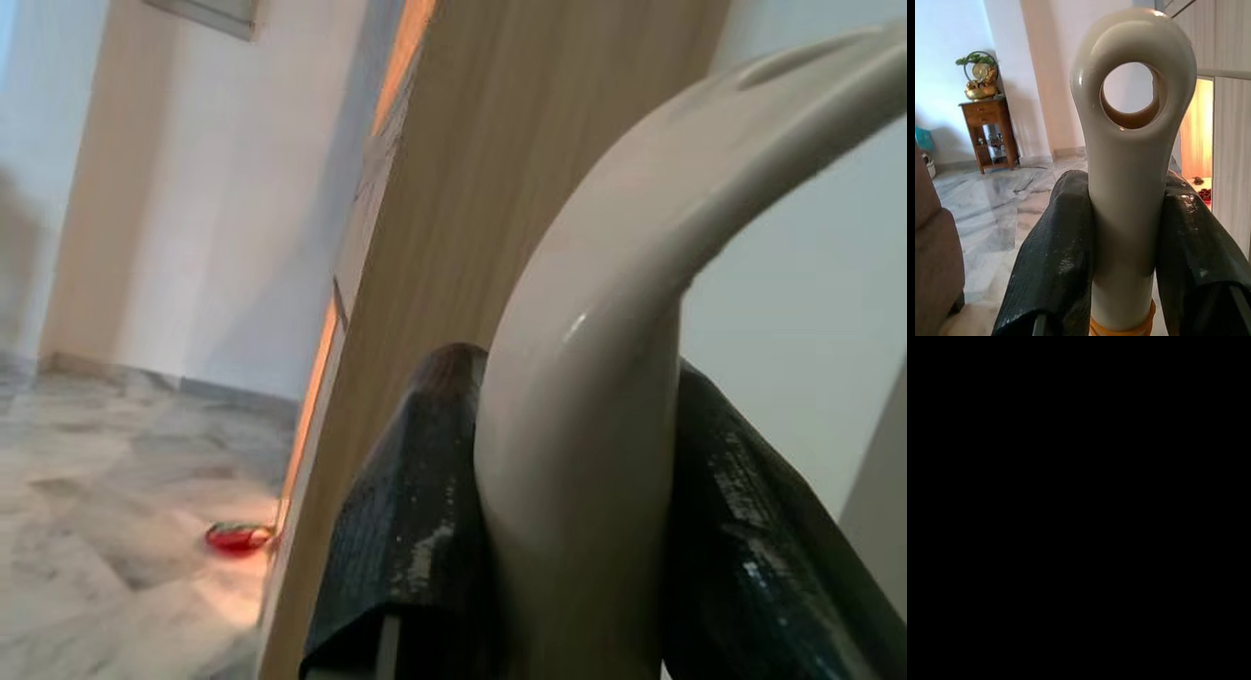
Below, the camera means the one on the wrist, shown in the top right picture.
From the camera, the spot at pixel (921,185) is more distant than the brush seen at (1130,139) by 88.2 centimeters.
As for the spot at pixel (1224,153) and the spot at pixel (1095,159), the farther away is the spot at pixel (1224,153).
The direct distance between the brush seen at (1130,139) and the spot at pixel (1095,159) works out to 1.1 centimeters.
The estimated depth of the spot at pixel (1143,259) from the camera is 8.0 centimeters.
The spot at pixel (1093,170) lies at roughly 7.2 centimeters from the camera.
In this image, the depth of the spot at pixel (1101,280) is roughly 8.2 centimeters.
